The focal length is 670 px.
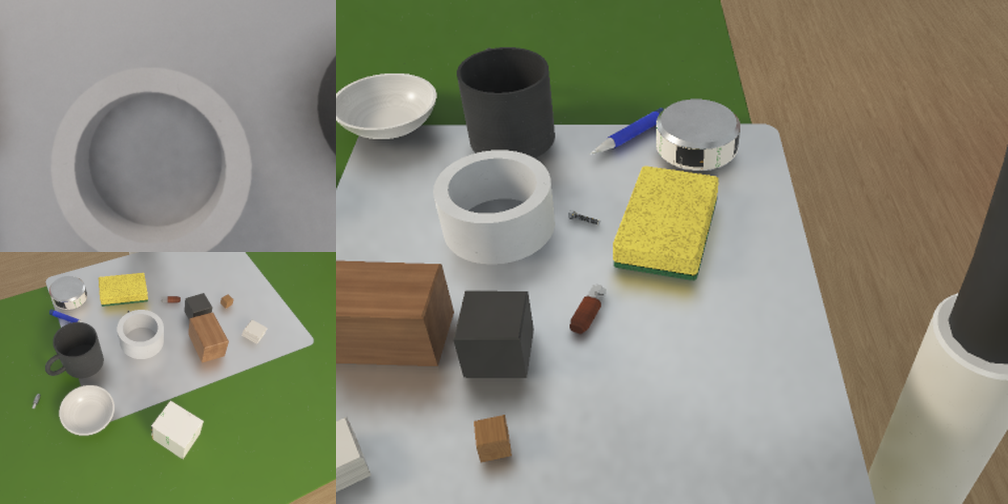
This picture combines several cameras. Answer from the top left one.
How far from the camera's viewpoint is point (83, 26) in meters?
0.387

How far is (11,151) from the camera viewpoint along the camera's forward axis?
0.390 metres

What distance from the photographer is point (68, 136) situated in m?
0.340

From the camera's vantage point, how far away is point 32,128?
1.277ft

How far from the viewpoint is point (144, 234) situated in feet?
1.184
